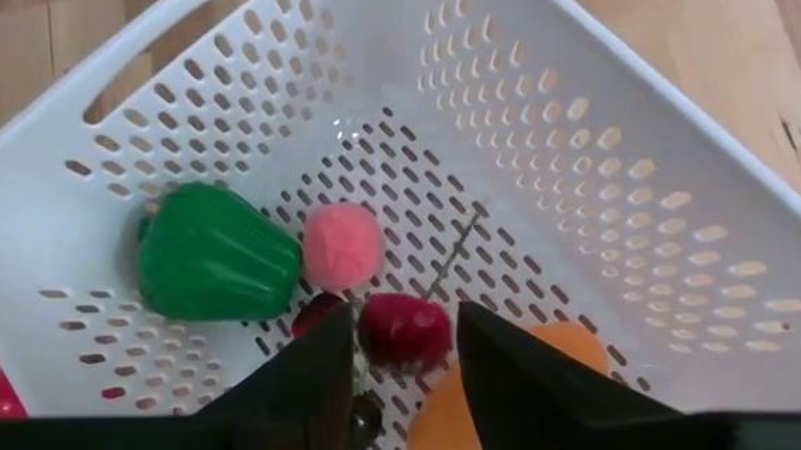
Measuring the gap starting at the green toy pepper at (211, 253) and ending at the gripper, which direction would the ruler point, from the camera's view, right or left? right
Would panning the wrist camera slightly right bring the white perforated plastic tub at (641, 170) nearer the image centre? yes
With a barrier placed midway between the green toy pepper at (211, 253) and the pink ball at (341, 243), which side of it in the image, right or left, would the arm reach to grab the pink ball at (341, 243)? right
